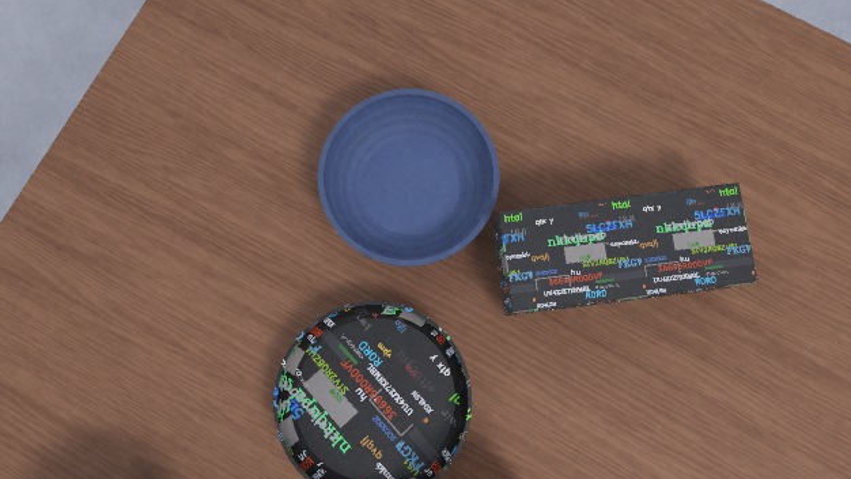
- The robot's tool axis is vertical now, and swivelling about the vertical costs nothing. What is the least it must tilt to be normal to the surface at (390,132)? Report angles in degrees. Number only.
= 31
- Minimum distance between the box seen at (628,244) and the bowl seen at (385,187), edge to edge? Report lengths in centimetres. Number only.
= 0.4
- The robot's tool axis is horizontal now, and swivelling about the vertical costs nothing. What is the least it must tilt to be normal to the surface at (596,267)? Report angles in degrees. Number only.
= 90
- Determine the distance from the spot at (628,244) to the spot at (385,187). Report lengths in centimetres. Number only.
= 18.7
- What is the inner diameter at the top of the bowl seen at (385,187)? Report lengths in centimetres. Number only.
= 12.4
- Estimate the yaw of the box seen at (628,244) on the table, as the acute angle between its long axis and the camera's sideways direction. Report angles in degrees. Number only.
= 7
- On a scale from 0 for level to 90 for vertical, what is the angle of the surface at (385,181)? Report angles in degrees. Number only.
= 0
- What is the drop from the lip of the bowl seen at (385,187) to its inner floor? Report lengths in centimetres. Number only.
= 3.3
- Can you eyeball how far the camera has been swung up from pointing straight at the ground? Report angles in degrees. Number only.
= 9
